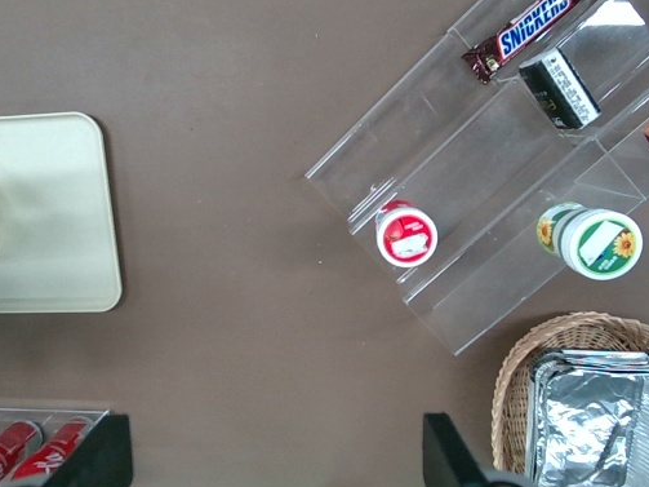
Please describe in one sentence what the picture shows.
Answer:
The picture shows a brown surface viewed from above, with a pale tray, a clear divided holder containing snacks and small white tubs, a wicker basket, and red cans in a container, while dark gripper fingers appear at the lower edge.
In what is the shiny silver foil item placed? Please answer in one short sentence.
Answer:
The shiny silver foil item is in the wicker basket.
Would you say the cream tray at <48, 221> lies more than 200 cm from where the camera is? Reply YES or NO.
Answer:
NO
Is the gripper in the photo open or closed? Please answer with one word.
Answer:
Open
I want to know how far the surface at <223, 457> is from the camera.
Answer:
approximately 68.2 cm
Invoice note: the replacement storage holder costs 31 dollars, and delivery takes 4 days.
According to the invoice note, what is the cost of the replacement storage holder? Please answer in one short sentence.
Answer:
The replacement storage holder costs 31 dollars.
